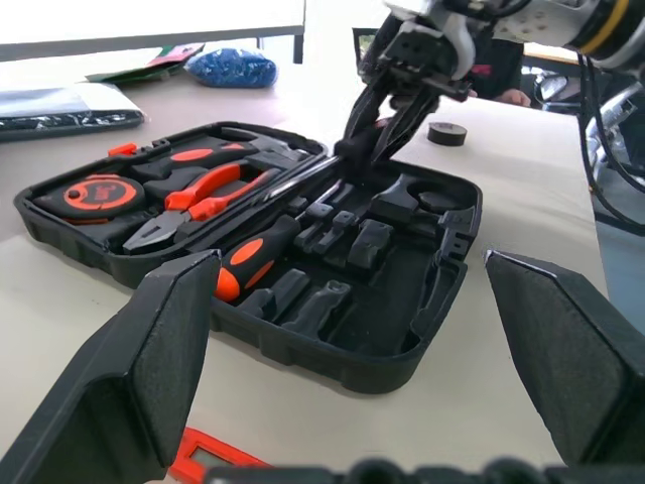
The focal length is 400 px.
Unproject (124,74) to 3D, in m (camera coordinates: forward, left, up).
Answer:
(0.605, 0.301, 0.263)

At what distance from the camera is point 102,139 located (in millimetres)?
444

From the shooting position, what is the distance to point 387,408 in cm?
18.2

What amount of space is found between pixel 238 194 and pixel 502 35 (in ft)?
0.825

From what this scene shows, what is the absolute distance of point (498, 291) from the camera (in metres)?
0.098

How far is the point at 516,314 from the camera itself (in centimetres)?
8.8

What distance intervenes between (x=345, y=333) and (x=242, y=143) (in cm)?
24.6

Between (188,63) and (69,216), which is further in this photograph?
(188,63)

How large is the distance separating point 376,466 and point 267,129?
0.405m

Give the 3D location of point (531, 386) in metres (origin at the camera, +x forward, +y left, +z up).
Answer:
(0.082, -0.044, -0.029)

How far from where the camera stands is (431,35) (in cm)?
29.1

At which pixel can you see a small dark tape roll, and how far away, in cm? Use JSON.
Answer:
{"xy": [447, 133], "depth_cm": 51.2}

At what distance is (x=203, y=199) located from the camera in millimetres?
299

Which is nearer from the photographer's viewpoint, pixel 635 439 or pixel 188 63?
pixel 635 439

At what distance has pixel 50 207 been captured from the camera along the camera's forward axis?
0.257m

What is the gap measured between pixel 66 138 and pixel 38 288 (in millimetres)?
279

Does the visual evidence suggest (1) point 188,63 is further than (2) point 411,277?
Yes

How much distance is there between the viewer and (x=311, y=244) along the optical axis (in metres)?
0.262
